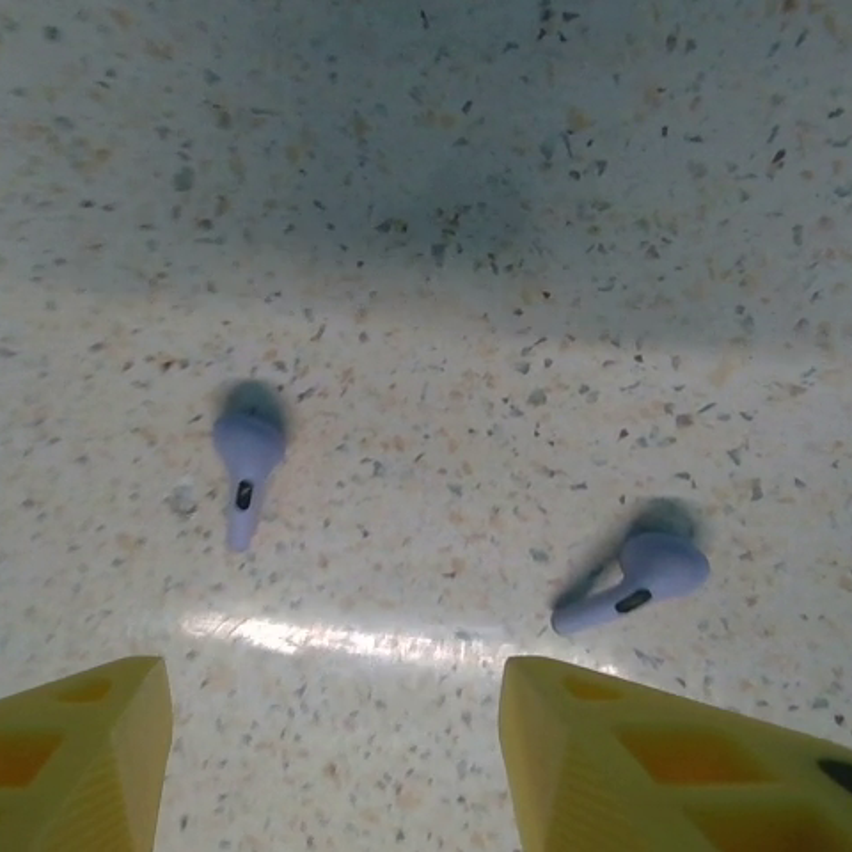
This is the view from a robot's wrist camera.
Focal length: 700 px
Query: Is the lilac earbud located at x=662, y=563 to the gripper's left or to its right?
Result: right
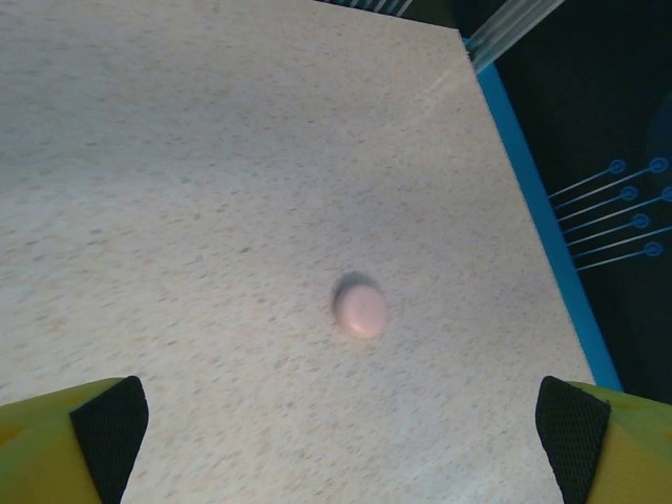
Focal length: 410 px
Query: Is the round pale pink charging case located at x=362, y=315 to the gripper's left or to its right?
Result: right
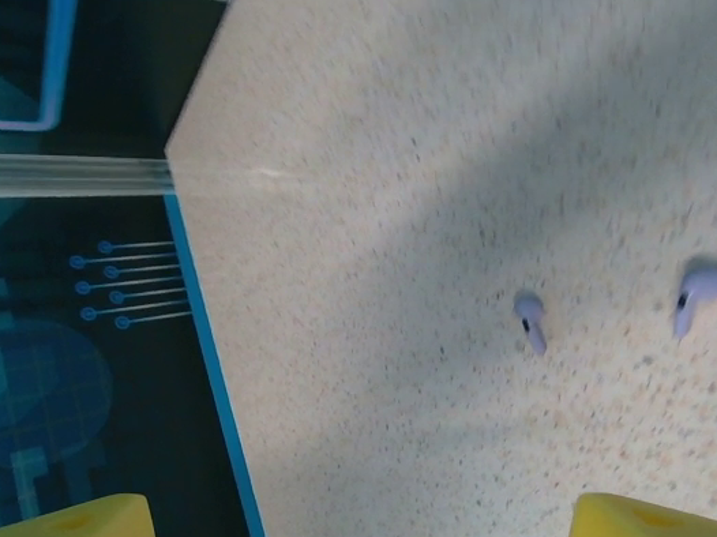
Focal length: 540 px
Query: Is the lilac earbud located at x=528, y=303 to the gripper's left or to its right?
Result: right
